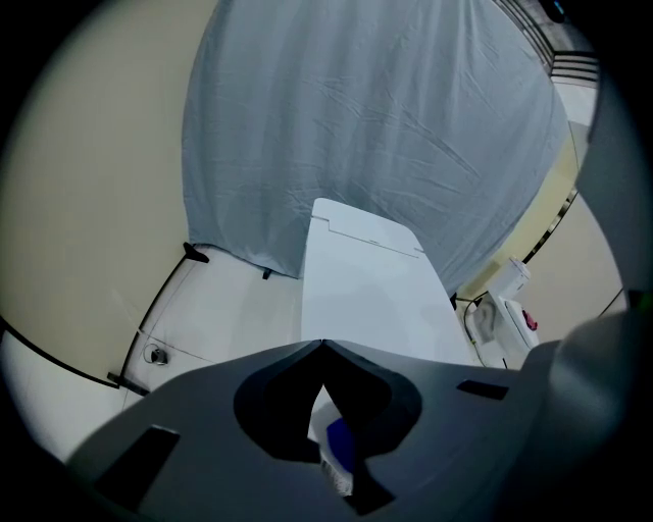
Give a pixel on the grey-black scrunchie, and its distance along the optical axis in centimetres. not in frame
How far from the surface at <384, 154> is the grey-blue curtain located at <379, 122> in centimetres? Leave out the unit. 11.5
